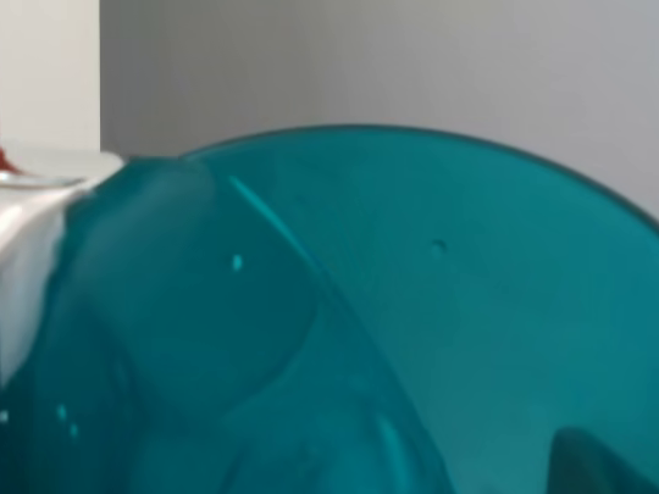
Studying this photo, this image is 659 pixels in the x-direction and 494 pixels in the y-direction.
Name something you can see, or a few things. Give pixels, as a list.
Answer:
- teal cup (371, 351)

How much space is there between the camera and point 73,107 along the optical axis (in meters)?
0.243

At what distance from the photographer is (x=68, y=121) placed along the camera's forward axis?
0.241 m

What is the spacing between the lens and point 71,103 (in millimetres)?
242

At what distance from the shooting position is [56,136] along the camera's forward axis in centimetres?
23.6
